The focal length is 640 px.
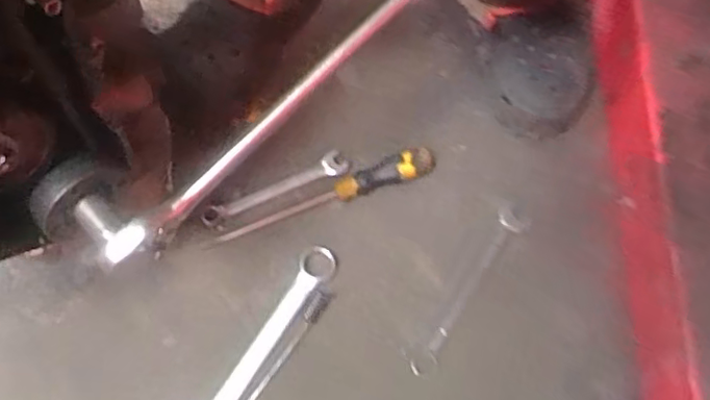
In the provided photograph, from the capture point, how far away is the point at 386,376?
61.1 centimetres

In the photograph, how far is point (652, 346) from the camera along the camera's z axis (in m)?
0.51

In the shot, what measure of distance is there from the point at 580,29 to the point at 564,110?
0.09m

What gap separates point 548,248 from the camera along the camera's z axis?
685 mm

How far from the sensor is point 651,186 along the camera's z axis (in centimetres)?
50.0

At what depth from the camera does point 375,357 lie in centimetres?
61.5

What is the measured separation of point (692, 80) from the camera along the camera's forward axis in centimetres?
50.9

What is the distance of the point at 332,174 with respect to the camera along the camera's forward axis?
670mm

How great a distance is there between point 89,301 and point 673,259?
520 millimetres

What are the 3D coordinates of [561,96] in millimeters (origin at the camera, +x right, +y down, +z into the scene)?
(214, -107, 697)

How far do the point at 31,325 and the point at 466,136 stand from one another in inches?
19.33

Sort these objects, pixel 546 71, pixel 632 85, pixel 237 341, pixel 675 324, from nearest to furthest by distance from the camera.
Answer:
pixel 675 324 → pixel 632 85 → pixel 237 341 → pixel 546 71

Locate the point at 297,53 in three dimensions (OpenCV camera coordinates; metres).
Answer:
(-0.067, -0.165, 0.727)

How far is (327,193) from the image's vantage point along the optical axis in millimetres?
659

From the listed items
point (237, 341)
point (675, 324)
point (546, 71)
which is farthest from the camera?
point (546, 71)

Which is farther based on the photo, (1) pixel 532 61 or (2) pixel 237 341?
(1) pixel 532 61

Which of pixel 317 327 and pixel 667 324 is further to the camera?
pixel 317 327

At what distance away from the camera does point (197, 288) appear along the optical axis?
630 millimetres

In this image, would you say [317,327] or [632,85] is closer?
[632,85]

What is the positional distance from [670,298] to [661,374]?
59 mm

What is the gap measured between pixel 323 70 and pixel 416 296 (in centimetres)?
28.7

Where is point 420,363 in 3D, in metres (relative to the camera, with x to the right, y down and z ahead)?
(0.062, 0.158, 0.616)

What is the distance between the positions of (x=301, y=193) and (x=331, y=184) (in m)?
0.03
